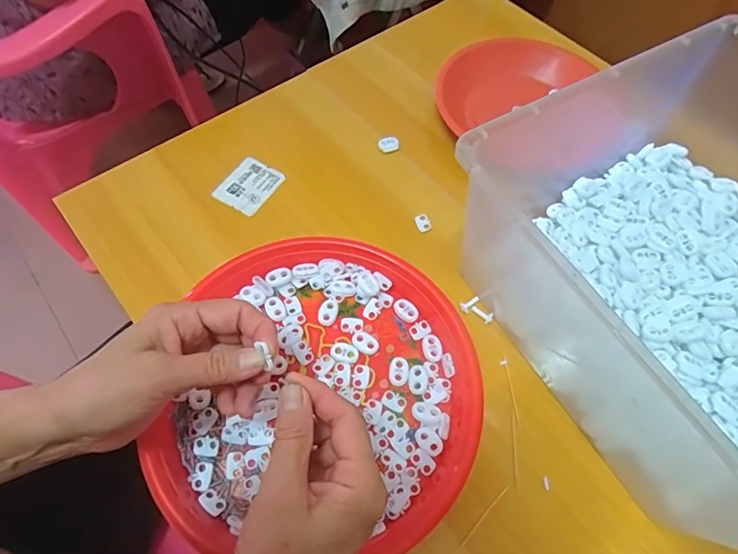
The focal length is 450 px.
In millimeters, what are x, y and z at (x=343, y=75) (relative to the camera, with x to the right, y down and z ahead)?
(-29, -224, 504)

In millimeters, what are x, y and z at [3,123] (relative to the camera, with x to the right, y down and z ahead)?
(-562, -236, 697)

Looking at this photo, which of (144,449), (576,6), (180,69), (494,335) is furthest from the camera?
(576,6)

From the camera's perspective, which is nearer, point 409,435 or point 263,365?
point 263,365

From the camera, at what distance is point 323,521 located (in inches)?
8.53

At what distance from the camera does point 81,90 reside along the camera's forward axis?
2.239 feet

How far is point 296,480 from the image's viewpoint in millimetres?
227

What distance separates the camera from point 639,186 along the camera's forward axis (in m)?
0.40

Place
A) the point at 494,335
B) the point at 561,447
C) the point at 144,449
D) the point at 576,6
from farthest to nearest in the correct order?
1. the point at 576,6
2. the point at 494,335
3. the point at 561,447
4. the point at 144,449

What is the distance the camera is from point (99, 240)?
44.0 centimetres

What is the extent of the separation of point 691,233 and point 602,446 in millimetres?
194

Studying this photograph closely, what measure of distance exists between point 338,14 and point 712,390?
59.7cm

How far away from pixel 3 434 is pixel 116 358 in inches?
2.70

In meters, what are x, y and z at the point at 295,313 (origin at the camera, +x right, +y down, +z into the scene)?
(-0.060, 0.030, 0.374)

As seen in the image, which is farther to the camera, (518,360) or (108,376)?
(518,360)

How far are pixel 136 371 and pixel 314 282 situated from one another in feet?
0.55

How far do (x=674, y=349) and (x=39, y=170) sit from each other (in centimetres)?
93.3

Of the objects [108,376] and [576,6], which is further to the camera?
[576,6]

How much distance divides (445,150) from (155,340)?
1.231 ft

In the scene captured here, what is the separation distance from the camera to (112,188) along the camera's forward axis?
43.9 cm

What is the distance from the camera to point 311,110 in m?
0.47

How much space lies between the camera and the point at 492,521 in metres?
0.32

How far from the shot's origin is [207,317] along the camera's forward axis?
27.5 cm
